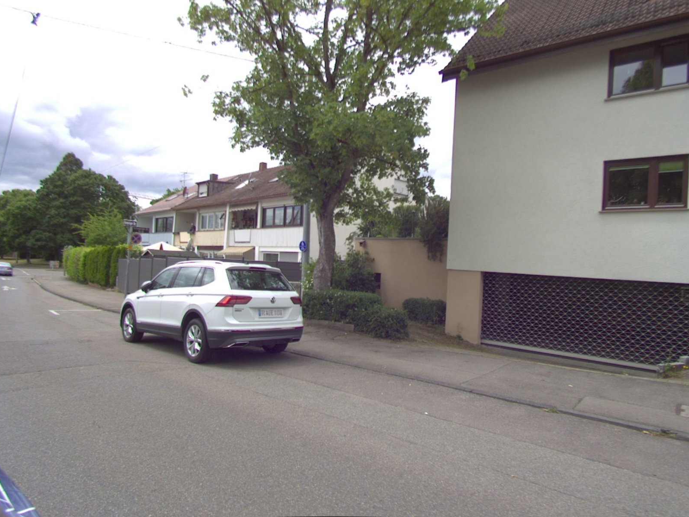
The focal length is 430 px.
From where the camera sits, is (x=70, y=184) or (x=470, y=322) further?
(x=70, y=184)

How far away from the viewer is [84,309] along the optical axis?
1348 centimetres

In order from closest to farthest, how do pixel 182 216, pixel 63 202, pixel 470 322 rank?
1. pixel 470 322
2. pixel 182 216
3. pixel 63 202

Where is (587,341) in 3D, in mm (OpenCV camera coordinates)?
(7405, 2472, 13301)

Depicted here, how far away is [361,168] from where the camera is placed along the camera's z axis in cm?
1133

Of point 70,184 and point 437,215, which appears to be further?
point 70,184

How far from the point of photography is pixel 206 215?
109ft

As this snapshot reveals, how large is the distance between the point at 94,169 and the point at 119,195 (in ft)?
19.5

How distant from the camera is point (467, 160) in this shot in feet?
42.3

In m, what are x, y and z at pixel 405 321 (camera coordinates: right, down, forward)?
(1.42, 1.42, 10.04)

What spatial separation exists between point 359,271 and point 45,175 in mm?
78524

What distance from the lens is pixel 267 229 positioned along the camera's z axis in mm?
25825

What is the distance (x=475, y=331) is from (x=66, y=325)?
10.6 m

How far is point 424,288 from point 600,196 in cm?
606

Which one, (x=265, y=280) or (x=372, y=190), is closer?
(x=265, y=280)

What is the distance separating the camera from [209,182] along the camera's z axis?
1354 inches

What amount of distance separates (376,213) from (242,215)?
1643 centimetres

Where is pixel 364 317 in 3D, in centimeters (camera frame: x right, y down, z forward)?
(46, 135, 1009)

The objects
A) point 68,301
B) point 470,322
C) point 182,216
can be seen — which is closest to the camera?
point 470,322

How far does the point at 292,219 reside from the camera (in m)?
28.2

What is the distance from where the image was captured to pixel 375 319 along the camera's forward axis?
9.88 meters

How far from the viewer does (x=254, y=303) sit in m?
6.78

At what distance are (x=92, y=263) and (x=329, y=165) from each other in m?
24.9
